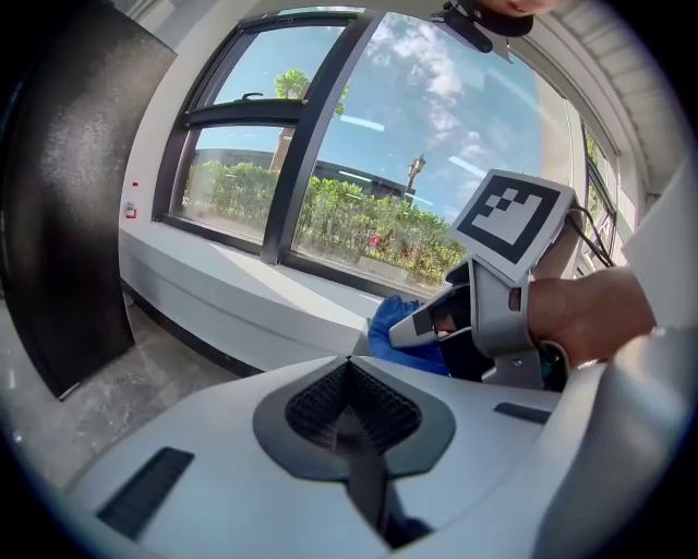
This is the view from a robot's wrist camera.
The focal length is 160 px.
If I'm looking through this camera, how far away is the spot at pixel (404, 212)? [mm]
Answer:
691 mm
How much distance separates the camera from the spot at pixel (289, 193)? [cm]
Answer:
56.1 cm
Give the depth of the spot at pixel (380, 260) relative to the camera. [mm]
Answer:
752 mm
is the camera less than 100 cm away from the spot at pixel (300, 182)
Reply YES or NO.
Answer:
YES
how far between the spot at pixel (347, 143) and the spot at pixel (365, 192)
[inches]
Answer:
9.6 in
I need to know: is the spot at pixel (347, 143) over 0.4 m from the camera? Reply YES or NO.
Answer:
YES
